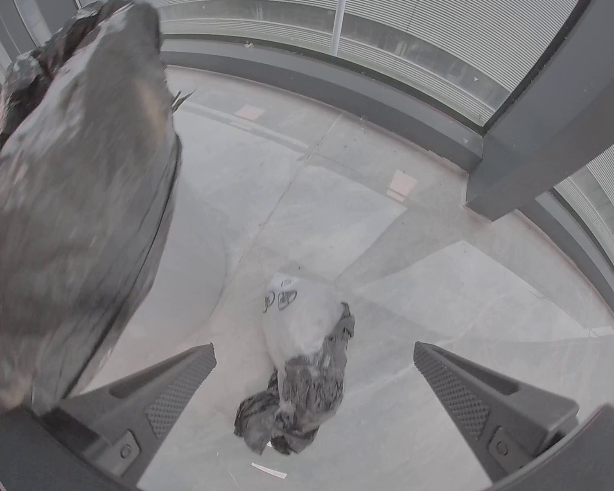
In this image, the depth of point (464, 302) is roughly 26 cm.
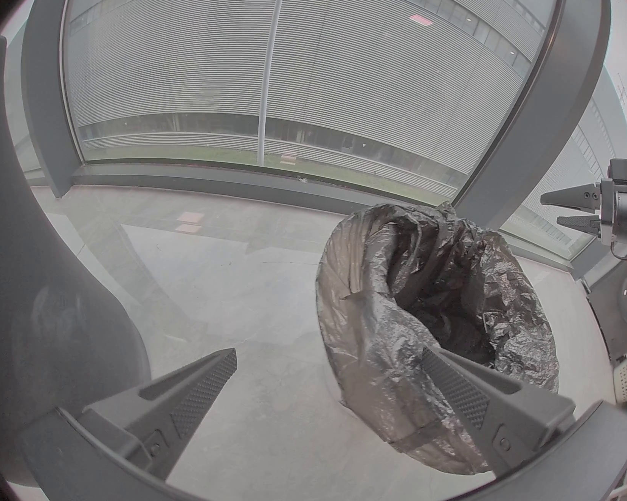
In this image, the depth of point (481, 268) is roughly 18 cm.
